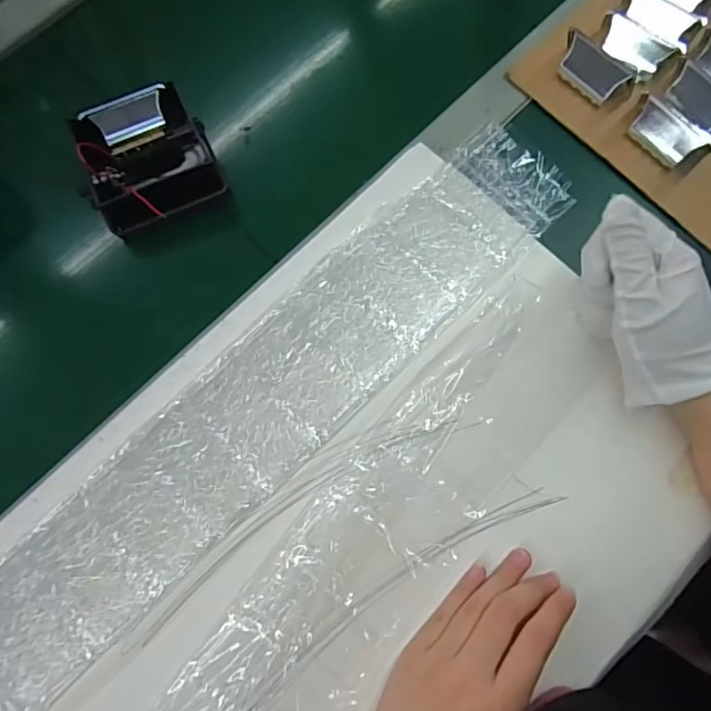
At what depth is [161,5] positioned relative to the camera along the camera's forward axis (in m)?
0.615

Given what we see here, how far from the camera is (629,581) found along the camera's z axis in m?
0.338

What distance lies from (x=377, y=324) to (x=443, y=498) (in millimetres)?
127

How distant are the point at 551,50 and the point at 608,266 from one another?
21.9cm

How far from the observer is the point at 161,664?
0.341 metres

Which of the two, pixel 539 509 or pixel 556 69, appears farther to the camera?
pixel 556 69

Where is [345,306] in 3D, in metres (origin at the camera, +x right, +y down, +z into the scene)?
(-0.007, -0.034, 0.371)

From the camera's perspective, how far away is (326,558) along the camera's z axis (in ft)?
1.145

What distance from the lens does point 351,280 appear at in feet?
1.233

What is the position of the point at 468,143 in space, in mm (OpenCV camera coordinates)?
(89, -167, 414)

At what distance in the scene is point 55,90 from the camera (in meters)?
0.560

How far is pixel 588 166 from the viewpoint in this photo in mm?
408

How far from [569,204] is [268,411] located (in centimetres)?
27.0

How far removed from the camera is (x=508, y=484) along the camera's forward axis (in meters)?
0.357

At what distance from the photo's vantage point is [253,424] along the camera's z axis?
355mm

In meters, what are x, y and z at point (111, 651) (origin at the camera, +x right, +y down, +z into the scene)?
(-0.154, 0.187, 0.337)

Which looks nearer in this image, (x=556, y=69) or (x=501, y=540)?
(x=501, y=540)

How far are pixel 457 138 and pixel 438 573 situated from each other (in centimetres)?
32.4

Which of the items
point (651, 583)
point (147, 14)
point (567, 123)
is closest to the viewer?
point (651, 583)

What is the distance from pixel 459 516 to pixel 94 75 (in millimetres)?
593

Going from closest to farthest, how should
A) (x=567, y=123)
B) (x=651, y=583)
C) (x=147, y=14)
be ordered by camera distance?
(x=651, y=583)
(x=567, y=123)
(x=147, y=14)

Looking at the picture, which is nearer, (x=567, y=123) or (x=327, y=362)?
(x=327, y=362)

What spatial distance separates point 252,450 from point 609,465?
0.241 meters
